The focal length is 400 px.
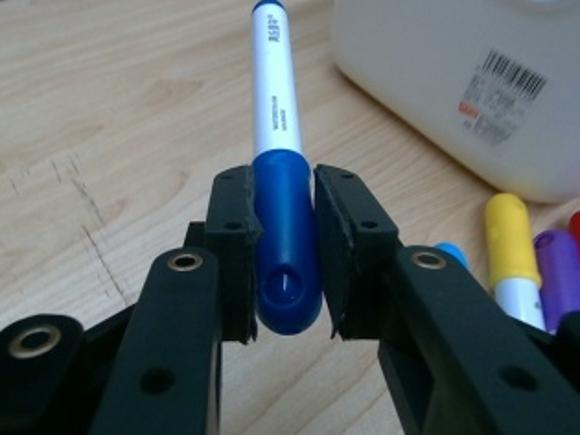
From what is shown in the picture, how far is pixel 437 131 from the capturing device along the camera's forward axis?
0.686 ft

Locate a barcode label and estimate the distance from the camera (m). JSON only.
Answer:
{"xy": [503, 93], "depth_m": 0.171}

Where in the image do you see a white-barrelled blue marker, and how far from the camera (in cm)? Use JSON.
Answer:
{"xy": [278, 161], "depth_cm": 12.0}

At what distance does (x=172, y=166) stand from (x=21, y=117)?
0.323 feet

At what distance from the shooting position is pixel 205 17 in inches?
11.51

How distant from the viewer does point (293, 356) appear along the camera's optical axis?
0.147m

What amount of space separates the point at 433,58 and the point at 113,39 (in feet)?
0.691

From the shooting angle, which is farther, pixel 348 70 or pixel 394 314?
pixel 348 70

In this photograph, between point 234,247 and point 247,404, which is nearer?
point 234,247

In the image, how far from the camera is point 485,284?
17.3 centimetres

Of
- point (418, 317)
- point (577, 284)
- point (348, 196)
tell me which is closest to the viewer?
point (418, 317)

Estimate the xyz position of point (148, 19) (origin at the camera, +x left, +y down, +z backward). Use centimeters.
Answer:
(10.5, -14.7, -28.6)

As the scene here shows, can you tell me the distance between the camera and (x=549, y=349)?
68 mm

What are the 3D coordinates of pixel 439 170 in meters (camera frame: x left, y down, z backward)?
(-0.076, -0.024, -0.212)

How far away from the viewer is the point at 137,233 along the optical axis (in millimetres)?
174

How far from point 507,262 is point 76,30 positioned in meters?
0.302

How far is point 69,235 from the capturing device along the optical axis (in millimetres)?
171

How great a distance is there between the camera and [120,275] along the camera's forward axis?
16.1 centimetres
